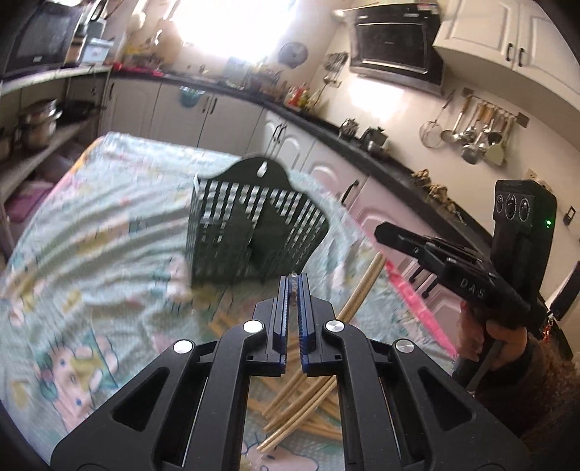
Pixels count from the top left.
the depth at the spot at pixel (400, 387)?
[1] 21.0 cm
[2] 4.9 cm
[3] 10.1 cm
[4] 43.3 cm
2
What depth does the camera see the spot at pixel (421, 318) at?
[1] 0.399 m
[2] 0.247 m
1
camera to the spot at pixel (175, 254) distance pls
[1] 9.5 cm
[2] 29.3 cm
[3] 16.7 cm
2
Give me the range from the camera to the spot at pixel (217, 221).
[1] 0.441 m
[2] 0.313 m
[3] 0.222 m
3
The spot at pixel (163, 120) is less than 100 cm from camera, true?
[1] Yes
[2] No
2
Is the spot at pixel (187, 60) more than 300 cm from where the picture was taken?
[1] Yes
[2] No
2
